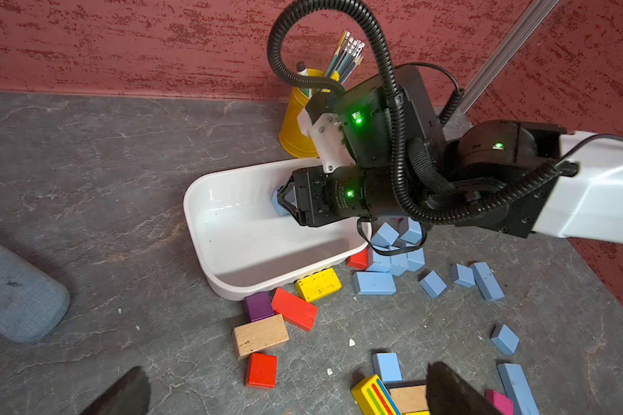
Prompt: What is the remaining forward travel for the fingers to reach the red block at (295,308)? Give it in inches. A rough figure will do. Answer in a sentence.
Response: The approach depth from the fingertips to the red block at (295,308) is about 8 in.

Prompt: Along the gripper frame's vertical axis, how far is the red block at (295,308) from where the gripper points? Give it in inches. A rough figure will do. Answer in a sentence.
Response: In the tool frame, the vertical correction needed to align with the red block at (295,308) is 7 in down.

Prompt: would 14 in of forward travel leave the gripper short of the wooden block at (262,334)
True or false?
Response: False

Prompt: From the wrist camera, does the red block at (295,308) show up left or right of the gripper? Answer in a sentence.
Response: The lateral correction needed for the red block at (295,308) is to the right.

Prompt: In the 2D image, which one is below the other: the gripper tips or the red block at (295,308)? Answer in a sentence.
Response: In the 2D image, the gripper tips are below the red block at (295,308).

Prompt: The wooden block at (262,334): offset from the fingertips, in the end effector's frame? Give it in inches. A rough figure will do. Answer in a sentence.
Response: In the end effector's own frame, reaching the wooden block at (262,334) takes a move of 1 in to the left, 7 in down and 7 in forward.

